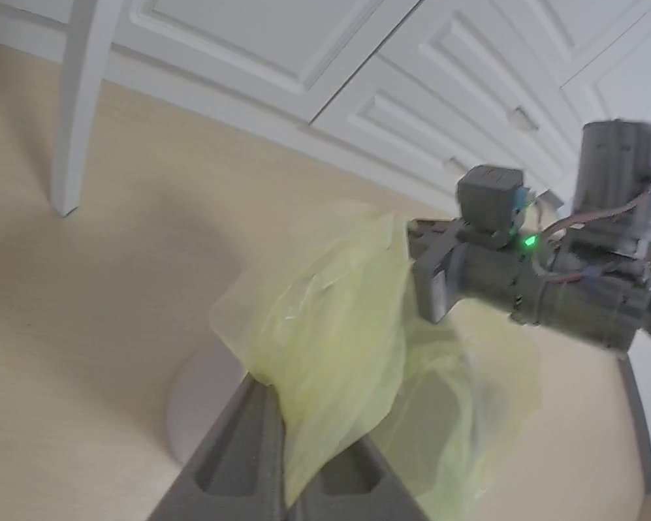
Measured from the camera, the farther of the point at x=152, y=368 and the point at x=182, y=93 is the point at x=182, y=93.
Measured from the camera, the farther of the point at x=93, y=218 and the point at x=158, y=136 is the point at x=158, y=136.
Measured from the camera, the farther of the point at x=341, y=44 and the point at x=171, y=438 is the point at x=341, y=44.
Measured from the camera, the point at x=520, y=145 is 73cm away.
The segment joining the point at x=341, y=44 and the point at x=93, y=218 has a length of 43cm.
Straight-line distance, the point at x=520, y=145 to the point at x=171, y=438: 88cm.
